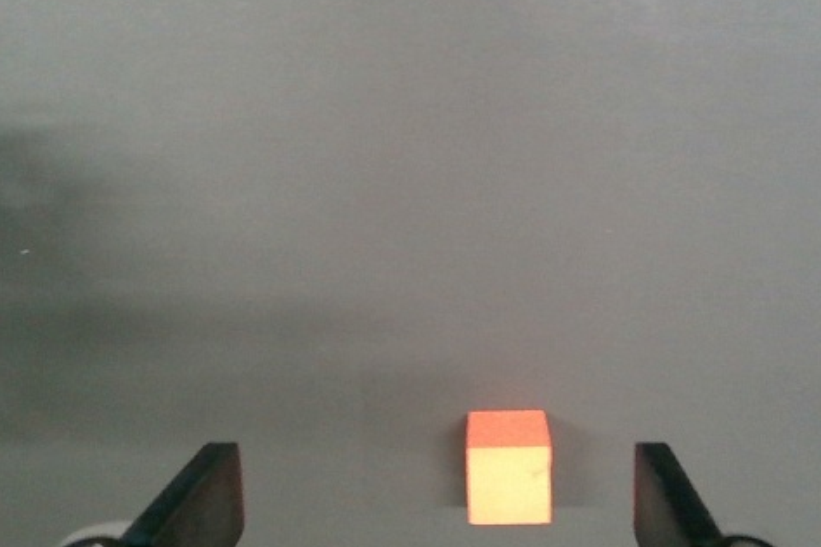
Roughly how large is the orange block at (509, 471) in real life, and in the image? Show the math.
Physical span ≈ 8.4 cm
Opposite edges: (509, 411), (509, 523)
Apparent span = 523 - 411 = 112 px
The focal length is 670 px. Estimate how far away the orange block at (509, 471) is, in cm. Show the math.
Depth = focal length · physical span / apparent span = 670 · 8.4 / 112 = 50.2 cm
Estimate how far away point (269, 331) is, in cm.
54.0
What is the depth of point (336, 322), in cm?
53.8
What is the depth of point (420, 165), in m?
0.515
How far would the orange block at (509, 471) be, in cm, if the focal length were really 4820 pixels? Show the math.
Depth = focal length · physical span / apparent span = 4820 · 8.4 / 112 = 361.5 cm
